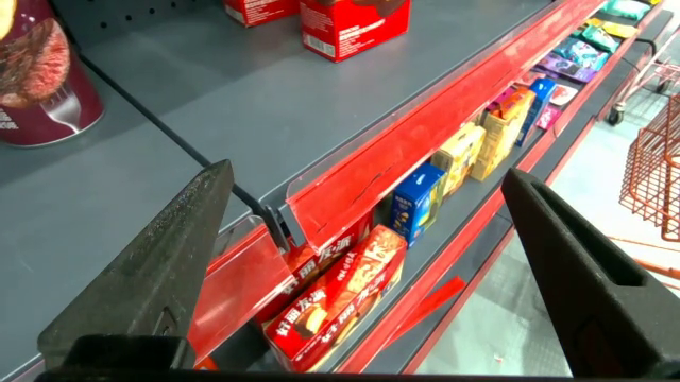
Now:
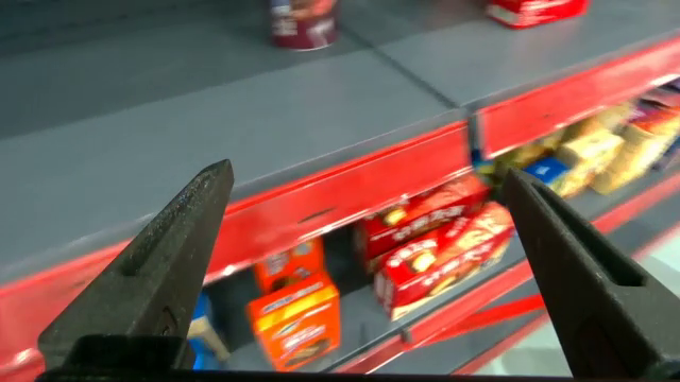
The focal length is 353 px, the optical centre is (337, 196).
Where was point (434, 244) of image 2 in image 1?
[323, 295]
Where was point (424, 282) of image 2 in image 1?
[322, 340]
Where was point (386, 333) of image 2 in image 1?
out of view
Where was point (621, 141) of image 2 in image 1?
[483, 131]
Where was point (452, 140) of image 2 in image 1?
[252, 257]
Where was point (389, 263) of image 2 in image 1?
[278, 333]
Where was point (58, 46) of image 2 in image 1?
out of view
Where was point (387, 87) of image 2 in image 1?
[160, 187]
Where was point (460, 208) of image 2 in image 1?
[348, 239]
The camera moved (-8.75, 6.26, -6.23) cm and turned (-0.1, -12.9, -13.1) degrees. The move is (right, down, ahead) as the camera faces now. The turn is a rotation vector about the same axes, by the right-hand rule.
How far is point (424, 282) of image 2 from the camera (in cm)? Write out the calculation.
In image 1: (322, 340)
Lens distortion: small
Corrected for the turn = (322, 340) rotated by (0.1, 12.9, 13.1) degrees = (369, 342)
Disparity in y = 342 - 282 = 60 px
Pixels from centre = 342 - 196 = 146 px
Depth = (focal length × move down - pixels from centre × move ahead) / disparity = (353 × 6.26 - 146 × (-6.23)) / 60 = (2209.78 - (-909.58)) / 60 = 3119.36 / 60 = 52.0 cm
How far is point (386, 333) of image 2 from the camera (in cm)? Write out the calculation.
In image 1: out of view, so can't triangulate
Depth by eye ≈ 55.8 cm
